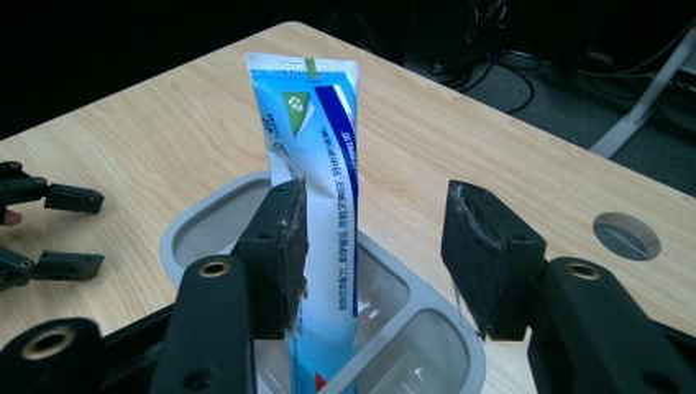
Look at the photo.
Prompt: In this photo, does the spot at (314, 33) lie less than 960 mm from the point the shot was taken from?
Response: yes

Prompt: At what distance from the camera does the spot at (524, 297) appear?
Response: about 74 mm

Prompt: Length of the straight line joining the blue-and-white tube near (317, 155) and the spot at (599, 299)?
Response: about 95 mm

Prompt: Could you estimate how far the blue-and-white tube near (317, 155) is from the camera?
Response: about 131 mm

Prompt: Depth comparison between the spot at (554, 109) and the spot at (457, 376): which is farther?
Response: the spot at (554, 109)

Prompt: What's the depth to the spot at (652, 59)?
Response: about 1431 mm

